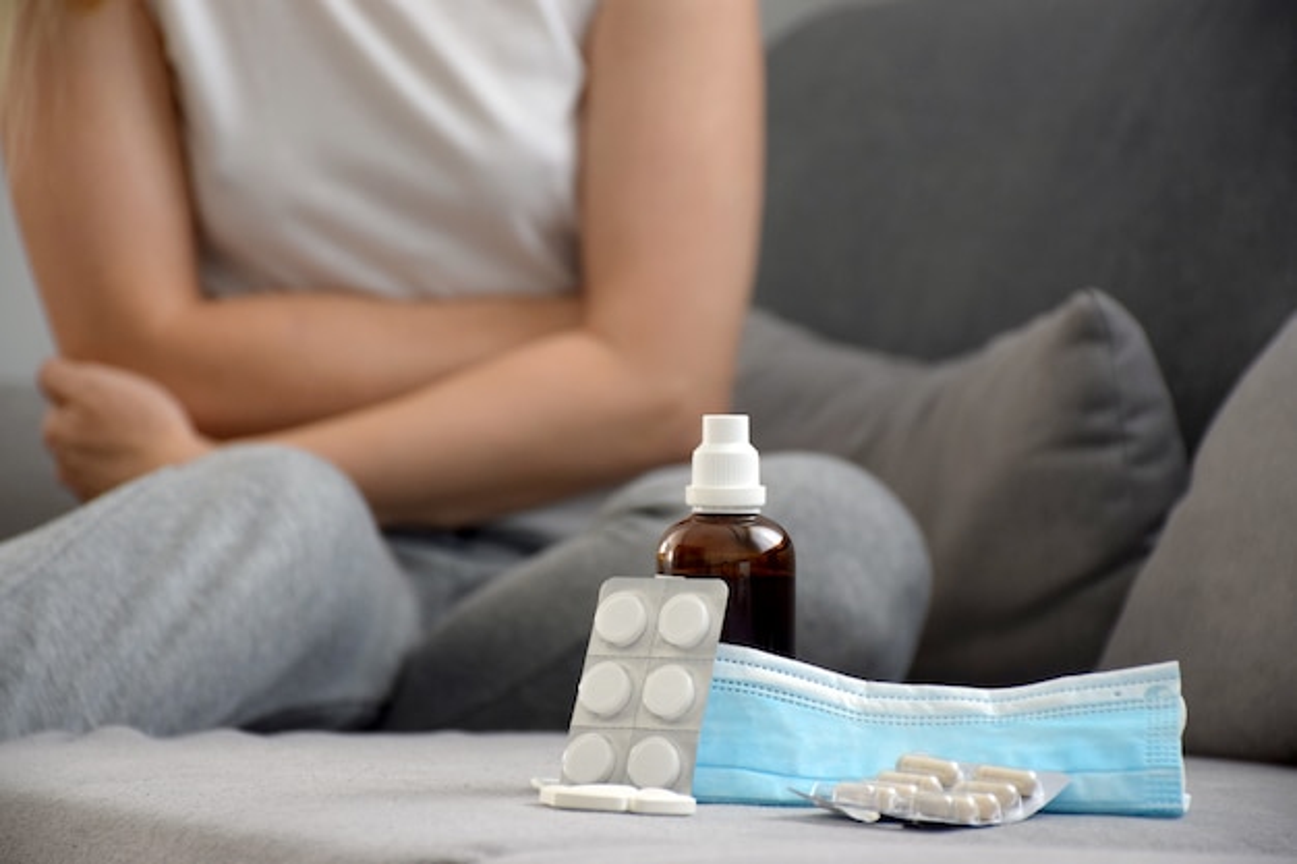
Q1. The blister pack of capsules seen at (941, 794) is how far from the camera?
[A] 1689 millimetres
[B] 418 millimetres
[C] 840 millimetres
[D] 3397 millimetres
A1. [C] 840 millimetres

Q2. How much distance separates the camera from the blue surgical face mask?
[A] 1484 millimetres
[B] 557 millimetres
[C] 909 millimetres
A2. [C] 909 millimetres

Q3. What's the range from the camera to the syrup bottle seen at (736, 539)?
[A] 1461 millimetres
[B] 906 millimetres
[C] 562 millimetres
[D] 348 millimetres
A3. [B] 906 millimetres

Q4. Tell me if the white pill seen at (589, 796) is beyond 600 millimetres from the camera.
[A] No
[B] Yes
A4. [B] Yes

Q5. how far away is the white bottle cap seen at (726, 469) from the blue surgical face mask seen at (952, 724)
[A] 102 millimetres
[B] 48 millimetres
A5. [A] 102 millimetres

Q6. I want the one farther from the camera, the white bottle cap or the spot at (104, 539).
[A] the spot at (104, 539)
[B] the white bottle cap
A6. [A] the spot at (104, 539)

